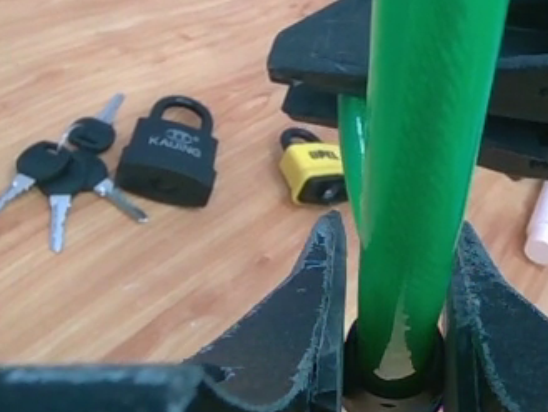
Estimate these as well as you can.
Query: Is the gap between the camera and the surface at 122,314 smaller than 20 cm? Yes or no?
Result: No
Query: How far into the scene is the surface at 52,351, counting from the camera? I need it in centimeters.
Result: Approximately 38.8 cm.
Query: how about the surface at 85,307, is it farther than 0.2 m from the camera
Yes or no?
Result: Yes
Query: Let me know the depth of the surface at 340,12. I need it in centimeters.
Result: 18.3 cm or so.
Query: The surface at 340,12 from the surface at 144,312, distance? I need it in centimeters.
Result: Somewhere around 26.9 cm.
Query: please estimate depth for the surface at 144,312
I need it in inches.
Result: Estimated at 16.3 in.
